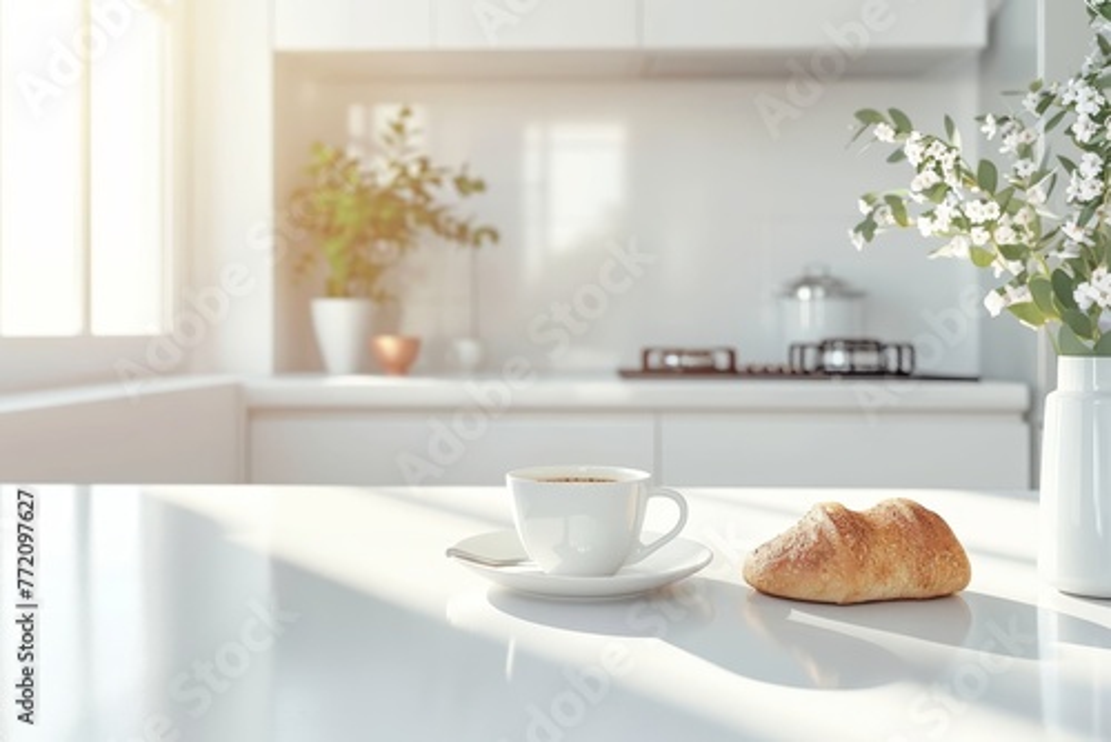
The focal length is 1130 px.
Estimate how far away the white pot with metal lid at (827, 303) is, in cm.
281.1
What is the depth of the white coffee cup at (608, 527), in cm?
71.0
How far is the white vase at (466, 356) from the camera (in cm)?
288.1
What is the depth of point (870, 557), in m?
0.68
